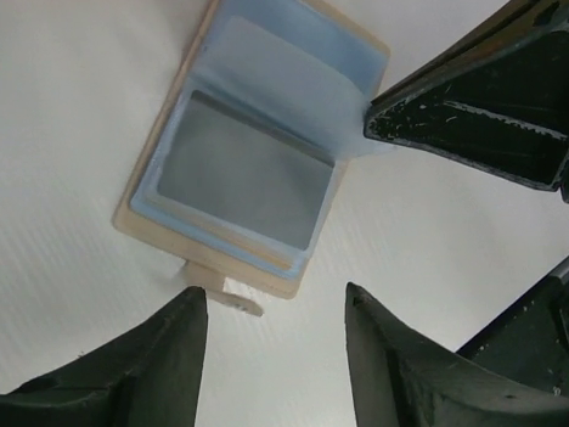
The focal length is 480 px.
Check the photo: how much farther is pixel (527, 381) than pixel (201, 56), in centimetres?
13.1
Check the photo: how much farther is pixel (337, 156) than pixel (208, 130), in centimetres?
4.0
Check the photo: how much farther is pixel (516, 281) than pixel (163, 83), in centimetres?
13.7
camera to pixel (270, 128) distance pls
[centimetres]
25.2
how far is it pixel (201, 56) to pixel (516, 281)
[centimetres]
28.5
